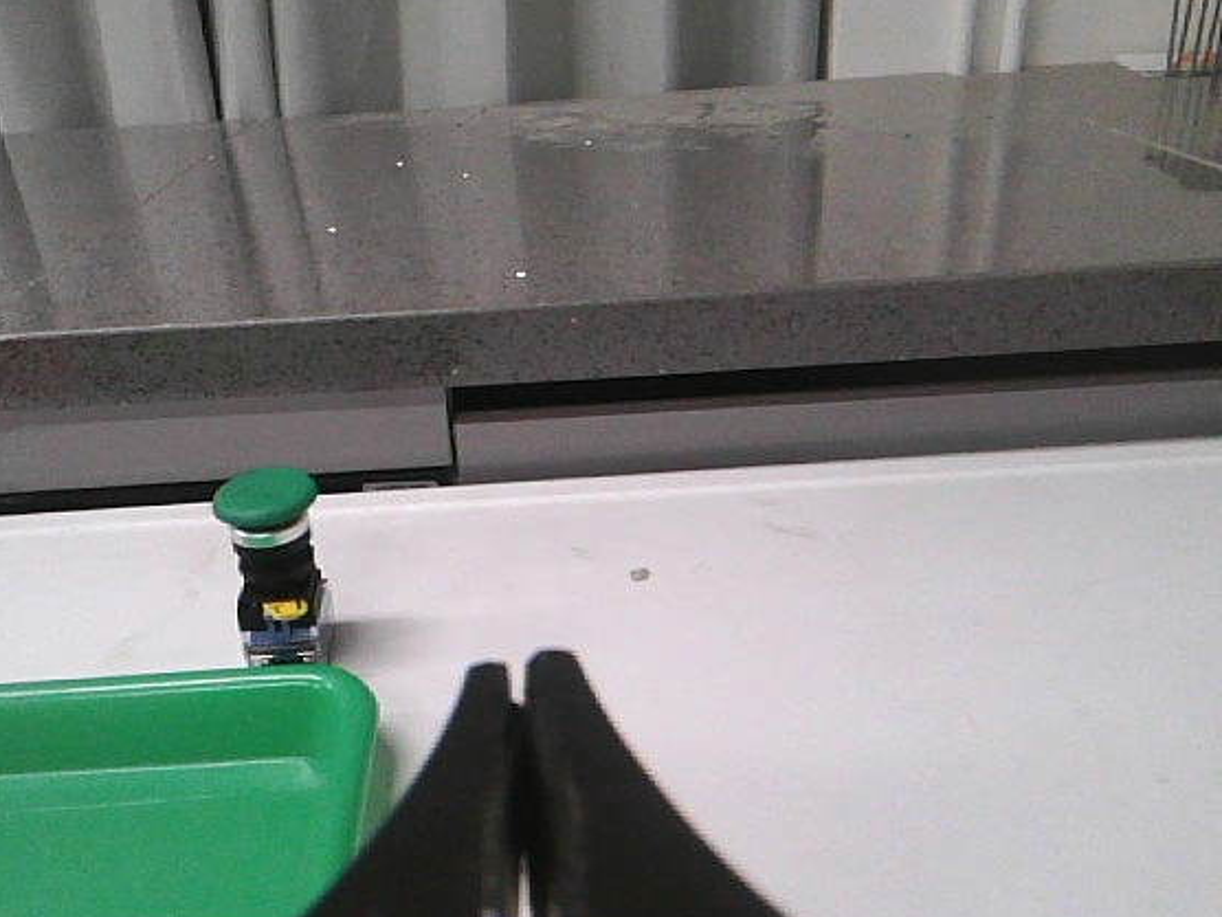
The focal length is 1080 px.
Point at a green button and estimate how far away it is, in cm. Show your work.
Pixel: (262, 500)
Edge pixels: (214, 498), (315, 498)
Span in the image = 315 - 214 = 101 px
Physical span ~ 3.7 cm
Depth = focal length * physical span / span in the image = 1080 * 3.7 / 101 = 39.6 cm
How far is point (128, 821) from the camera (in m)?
0.362
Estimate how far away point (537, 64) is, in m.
1.079
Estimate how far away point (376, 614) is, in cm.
46.2
